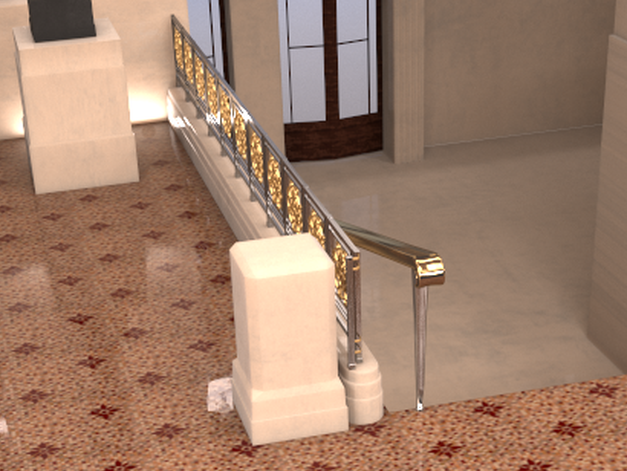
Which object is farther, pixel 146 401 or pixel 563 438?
pixel 146 401

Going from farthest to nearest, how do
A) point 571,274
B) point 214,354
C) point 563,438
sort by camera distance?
point 571,274
point 214,354
point 563,438

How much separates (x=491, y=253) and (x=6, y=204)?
7.80 meters

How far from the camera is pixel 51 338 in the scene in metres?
7.01

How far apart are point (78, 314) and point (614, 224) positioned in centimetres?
672

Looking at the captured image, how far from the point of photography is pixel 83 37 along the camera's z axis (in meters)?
8.98

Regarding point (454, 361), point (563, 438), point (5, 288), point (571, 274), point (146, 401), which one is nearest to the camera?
point (563, 438)

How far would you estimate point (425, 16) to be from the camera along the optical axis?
1859 cm

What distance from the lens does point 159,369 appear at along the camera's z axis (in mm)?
6639

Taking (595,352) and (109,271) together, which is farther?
(595,352)

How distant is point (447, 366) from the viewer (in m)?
13.0

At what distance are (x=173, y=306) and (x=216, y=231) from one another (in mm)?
1099

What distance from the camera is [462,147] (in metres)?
19.1

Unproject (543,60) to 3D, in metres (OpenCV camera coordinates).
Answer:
(3.18, -2.38, 19.27)

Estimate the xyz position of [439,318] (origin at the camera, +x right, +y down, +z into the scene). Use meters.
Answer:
(1.31, 0.87, 14.01)

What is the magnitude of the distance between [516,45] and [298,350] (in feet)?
45.6

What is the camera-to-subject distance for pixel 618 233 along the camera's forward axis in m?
12.6

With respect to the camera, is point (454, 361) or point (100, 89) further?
point (454, 361)

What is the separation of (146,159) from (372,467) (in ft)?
14.7

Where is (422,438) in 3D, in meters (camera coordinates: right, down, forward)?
(0.49, 0.90, 5.92)

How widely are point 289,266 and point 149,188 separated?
3575 mm

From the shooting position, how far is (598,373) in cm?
1275

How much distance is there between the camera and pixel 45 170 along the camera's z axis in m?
9.06
